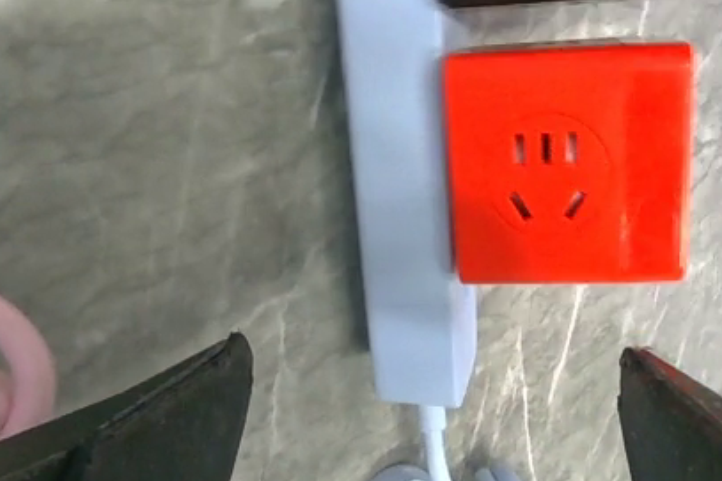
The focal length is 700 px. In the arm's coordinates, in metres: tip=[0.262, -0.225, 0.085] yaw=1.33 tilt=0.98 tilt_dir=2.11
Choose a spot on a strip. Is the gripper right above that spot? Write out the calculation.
Strip: pixel (401, 203)
Spot straight below the gripper: (250, 292)
Offset right in the image: about 0.025 m
Offset up in the image: about 0.027 m
Image right, in the arm's axes = (cos(yaw), sin(yaw)) = (cos(1.33), sin(1.33)) = (0.238, 0.971)
Image up, in the arm's axes = (-sin(yaw), cos(yaw)) = (-0.971, 0.238)
Move = offset right * image right + offset up * image up = 0.025 * (0.238, 0.971) + 0.027 * (-0.971, 0.238) = (-0.020, 0.031) m
New position = tip + move = (0.262, -0.225) + (-0.020, 0.031) = (0.242, -0.194) m
Length of the move = sqrt((-0.020)^2 + 0.031^2) = 0.037 m
Lined up (within 0.02 m)? 0.037 >= 0.02, so no
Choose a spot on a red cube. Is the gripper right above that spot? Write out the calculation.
Red cube: pixel (568, 162)
Spot straight below the gripper: (250, 292)
Offset right in the image: about 0.044 m
Offset up in the image: about 0.040 m
Image right, in the arm's axes = (cos(yaw), sin(yaw)) = (cos(1.33), sin(1.33)) = (0.238, 0.971)
Image up, in the arm's axes = (-sin(yaw), cos(yaw)) = (-0.971, 0.238)
Move = offset right * image right + offset up * image up = 0.044 * (0.238, 0.971) + 0.040 * (-0.971, 0.238) = (-0.028, 0.052) m
New position = tip + move = (0.262, -0.225) + (-0.028, 0.052) = (0.234, -0.173) m
Length of the move = sqrt((-0.028)^2 + 0.052^2) = 0.059 m
Lined up (within 0.02 m)? 0.059 >= 0.02, so no
